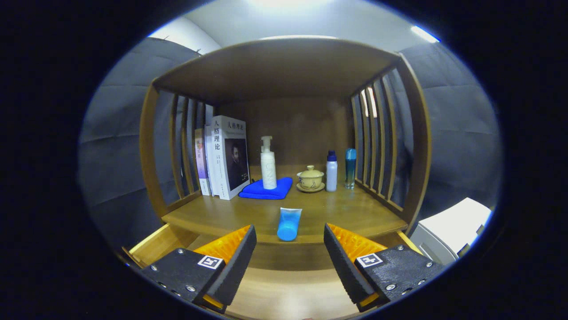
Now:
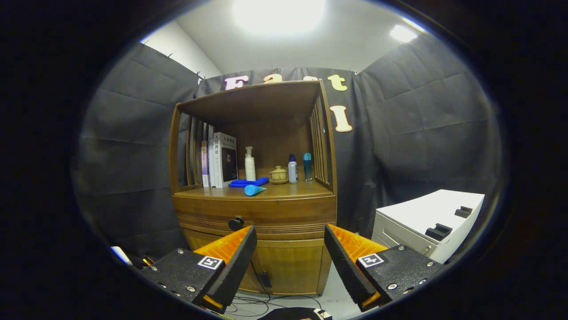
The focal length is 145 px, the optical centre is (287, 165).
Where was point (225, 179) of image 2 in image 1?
[232, 186]
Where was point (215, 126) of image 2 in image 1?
[215, 106]
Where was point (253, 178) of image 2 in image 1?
[273, 183]
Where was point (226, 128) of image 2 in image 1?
[232, 108]
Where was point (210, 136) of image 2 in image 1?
[207, 121]
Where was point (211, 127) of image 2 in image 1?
[210, 108]
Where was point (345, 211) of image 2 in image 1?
hidden
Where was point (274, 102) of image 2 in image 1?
[319, 66]
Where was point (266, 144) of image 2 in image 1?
[291, 132]
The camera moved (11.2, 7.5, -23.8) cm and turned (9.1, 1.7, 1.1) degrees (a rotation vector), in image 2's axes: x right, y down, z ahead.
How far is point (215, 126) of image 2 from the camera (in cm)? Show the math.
Match in image 1: (215, 106)
Lens distortion: too large to triangulate
Depth ≈ 73.8 cm
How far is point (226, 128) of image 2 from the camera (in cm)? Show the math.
Match in image 1: (232, 108)
Lens distortion: too large to triangulate
Depth ≈ 76.0 cm
